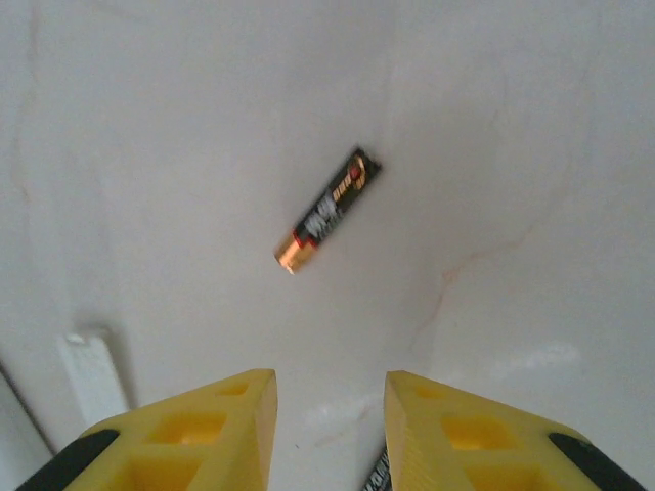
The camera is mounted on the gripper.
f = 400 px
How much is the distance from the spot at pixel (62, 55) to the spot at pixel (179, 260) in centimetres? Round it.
8
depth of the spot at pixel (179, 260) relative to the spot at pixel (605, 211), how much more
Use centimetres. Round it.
4
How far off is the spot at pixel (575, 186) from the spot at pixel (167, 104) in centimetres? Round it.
13
